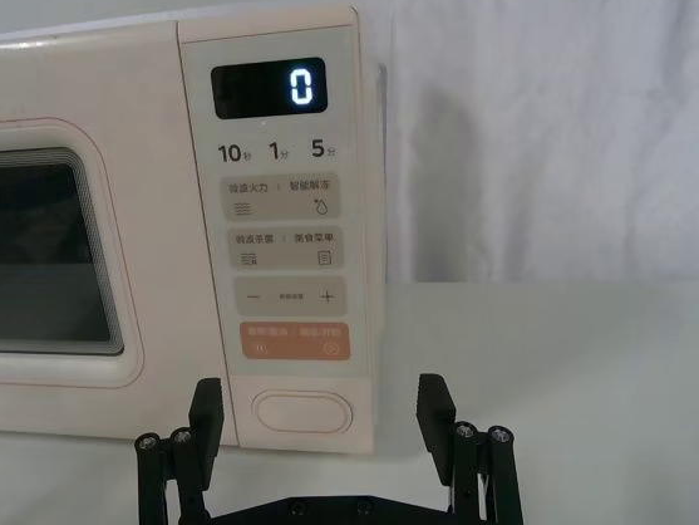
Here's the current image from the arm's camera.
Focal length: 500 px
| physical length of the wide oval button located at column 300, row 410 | 5.5 centimeters |
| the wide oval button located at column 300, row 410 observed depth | 27.6 centimeters |
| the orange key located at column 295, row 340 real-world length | 5.8 centimeters |
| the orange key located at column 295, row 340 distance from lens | 26.1 centimeters |
